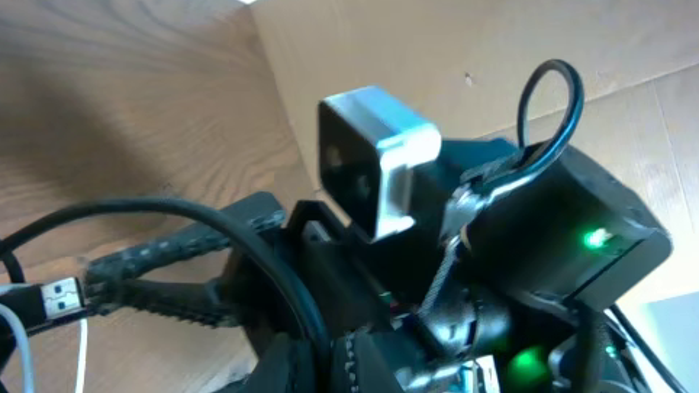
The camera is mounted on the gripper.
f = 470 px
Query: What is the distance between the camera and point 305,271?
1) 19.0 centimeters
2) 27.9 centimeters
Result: 1
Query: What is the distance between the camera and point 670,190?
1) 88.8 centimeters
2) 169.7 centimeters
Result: 1
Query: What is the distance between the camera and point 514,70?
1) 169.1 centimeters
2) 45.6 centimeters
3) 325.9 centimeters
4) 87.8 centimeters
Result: 4
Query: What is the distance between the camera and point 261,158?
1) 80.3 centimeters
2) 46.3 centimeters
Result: 1
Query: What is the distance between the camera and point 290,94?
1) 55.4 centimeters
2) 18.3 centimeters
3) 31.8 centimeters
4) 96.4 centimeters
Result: 4
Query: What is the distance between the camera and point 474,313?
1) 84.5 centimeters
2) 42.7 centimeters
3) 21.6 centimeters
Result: 3
